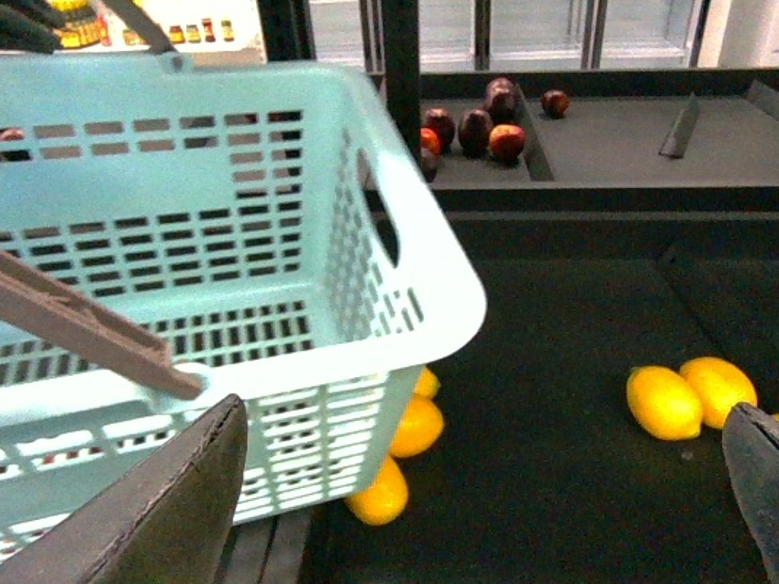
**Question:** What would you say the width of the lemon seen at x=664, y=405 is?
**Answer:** 7.0 centimetres.

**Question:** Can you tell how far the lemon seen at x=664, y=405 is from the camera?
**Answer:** 58.3 centimetres.

